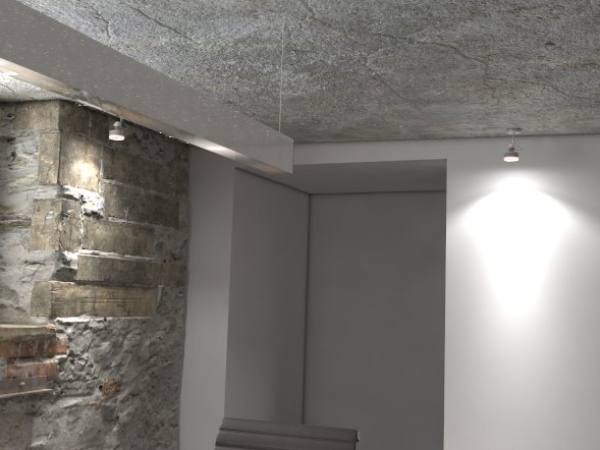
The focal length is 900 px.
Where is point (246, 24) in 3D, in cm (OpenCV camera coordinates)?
(-18, -68, 303)

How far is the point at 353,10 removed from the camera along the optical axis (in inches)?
112

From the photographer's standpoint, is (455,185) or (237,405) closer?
(455,185)

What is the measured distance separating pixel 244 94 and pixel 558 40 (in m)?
1.51

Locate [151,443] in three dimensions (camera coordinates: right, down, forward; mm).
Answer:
(-836, 1224, 5130)

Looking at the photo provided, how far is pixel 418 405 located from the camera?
6327 millimetres

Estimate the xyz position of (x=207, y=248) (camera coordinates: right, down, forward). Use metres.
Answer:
(-0.56, 0.14, 5.48)

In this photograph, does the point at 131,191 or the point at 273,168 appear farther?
the point at 131,191

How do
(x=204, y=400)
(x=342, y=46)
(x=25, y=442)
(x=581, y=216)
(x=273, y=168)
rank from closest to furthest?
(x=273, y=168)
(x=342, y=46)
(x=25, y=442)
(x=581, y=216)
(x=204, y=400)

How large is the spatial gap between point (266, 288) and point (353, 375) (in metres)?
1.05

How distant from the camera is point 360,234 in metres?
6.58

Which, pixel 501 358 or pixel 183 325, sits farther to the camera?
pixel 183 325

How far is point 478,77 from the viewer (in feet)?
12.0

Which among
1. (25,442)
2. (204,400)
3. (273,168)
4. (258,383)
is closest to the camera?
(273,168)

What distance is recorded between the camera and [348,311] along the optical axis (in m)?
6.56

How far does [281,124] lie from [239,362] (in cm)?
160

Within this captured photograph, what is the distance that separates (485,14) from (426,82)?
3.03ft

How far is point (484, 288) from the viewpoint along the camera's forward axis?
16.0 feet

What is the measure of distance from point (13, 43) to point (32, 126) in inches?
114

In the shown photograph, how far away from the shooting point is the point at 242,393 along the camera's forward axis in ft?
18.4

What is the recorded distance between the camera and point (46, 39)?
65.1 inches

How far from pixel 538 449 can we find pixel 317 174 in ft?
6.88

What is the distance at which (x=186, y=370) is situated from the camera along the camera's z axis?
545 cm
